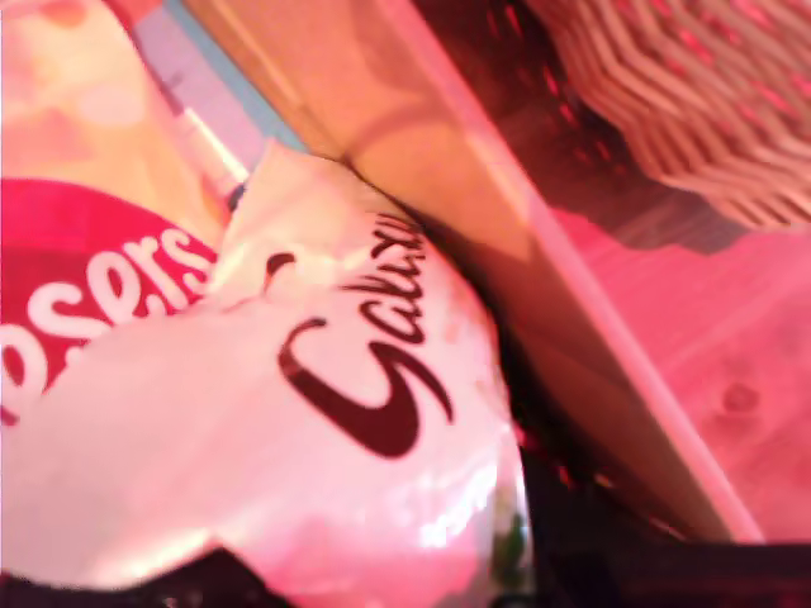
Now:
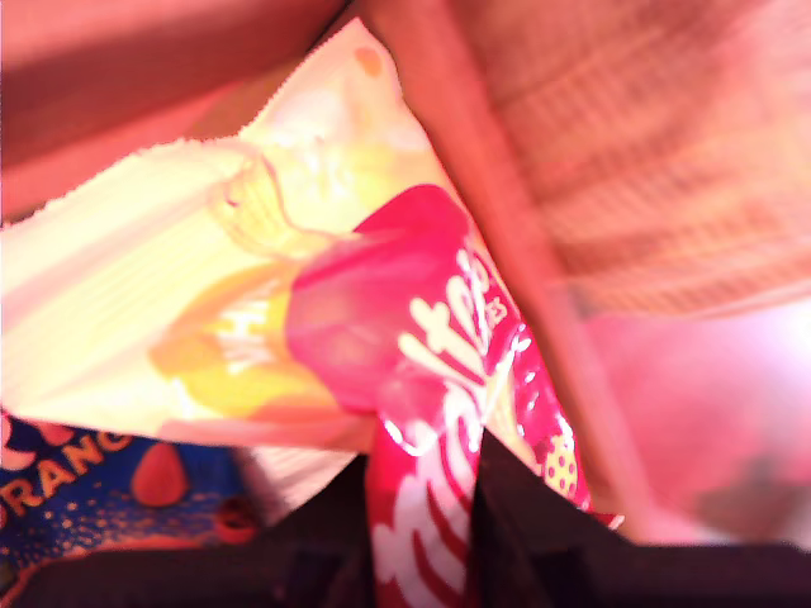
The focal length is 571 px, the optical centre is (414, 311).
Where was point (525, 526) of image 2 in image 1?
on the gripper
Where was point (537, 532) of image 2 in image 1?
on the gripper
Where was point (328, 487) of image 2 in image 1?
on the gripper
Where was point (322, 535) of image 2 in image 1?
on the gripper
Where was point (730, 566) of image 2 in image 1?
on the gripper
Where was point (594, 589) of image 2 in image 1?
on the gripper
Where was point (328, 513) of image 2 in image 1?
on the gripper
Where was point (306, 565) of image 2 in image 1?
on the gripper
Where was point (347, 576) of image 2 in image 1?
on the gripper
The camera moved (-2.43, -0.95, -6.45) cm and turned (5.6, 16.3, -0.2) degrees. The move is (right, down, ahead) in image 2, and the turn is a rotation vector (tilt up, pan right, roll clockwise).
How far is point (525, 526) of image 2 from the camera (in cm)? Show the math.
Same point in image 1: it moves with the camera, so can't triangulate
Depth by eye ≈ 8.4 cm
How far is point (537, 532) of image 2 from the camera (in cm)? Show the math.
Same point in image 1: it moves with the camera, so can't triangulate
Depth by eye ≈ 8.1 cm
